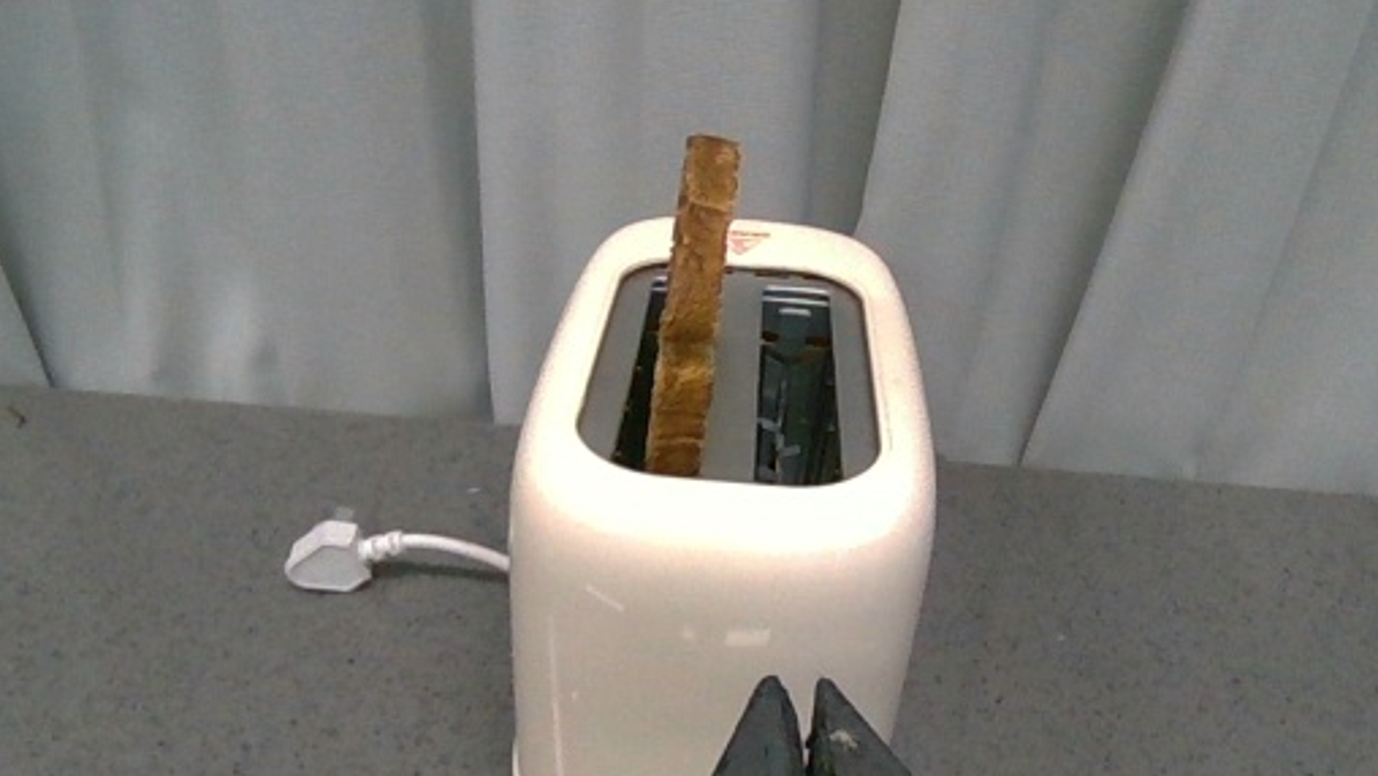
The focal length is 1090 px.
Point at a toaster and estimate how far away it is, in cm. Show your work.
Position in the image: (663, 592)
Edge pixels: (511, 548), (929, 548)
Apparent size = 929 - 511 = 418 px
Real size: about 11.8 cm
Distance = focal length * real size / apparent size = 1090 * 11.8 / 418 = 30.8 cm
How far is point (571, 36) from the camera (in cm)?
50.3
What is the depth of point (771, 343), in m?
0.422
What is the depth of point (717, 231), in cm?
27.8
